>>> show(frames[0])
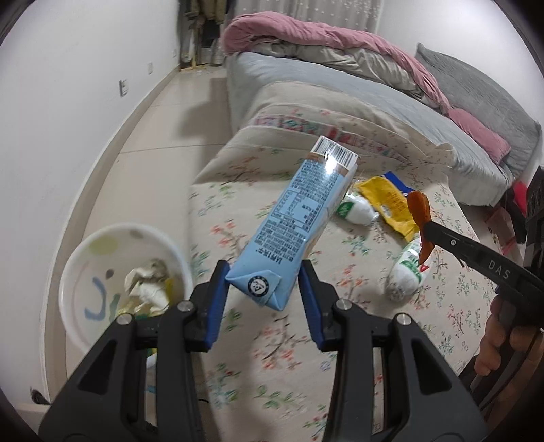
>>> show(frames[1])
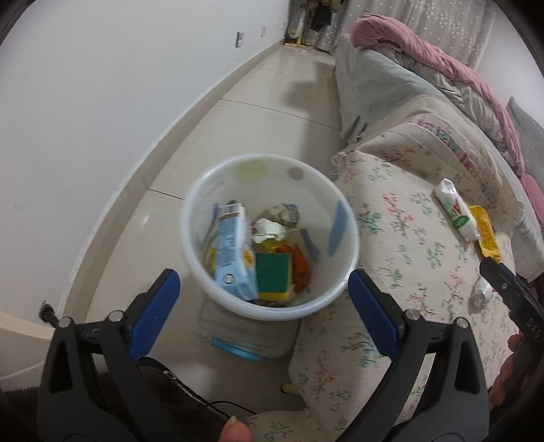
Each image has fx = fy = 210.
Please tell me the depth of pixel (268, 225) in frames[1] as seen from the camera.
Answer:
Pixel (268, 225) in frames[1] appears at a camera distance of 0.275 m.
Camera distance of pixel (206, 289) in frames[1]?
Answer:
The picture puts pixel (206, 289) in frames[1] at a depth of 0.160 m.
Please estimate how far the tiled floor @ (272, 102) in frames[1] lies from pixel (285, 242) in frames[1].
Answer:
The segment joining the tiled floor @ (272, 102) in frames[1] and pixel (285, 242) in frames[1] has a length of 0.853 m.
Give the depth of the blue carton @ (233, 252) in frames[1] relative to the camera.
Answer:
The blue carton @ (233, 252) in frames[1] lies at roughly 0.222 m from the camera.
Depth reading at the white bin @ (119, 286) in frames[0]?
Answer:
The z-distance from the camera to the white bin @ (119, 286) in frames[0] is 0.289 m.
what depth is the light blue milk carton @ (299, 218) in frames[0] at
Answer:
The estimated depth of the light blue milk carton @ (299, 218) in frames[0] from the camera is 0.113 m.
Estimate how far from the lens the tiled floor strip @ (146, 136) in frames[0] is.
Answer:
The camera is separated from the tiled floor strip @ (146, 136) in frames[0] by 0.918 m.
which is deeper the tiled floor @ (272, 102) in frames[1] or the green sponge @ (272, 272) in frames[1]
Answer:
As for the tiled floor @ (272, 102) in frames[1] and the green sponge @ (272, 272) in frames[1], the farther away is the tiled floor.
